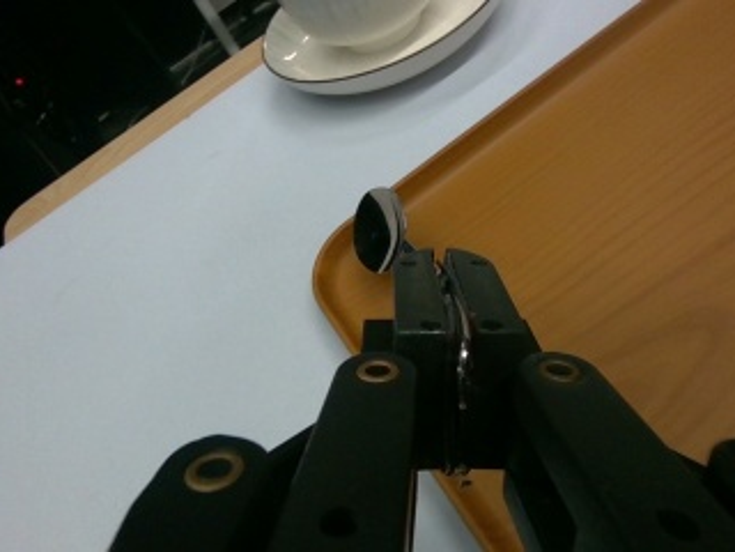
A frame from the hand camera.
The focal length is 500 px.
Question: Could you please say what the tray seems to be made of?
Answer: The tray seems to be made of wood, or something with a wood-grain finish.

Question: Who is nearer to the camera, the tray at (685, 231) or the spot at (517, 65)?
Answer: the tray at (685, 231)

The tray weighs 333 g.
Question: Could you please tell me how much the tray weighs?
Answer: It weighs 333 g.

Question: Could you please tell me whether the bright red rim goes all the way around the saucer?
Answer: The saucer's rim is actually a thin dark line, not bright red.

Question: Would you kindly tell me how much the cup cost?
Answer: Sorry, I can't tell from the photo.

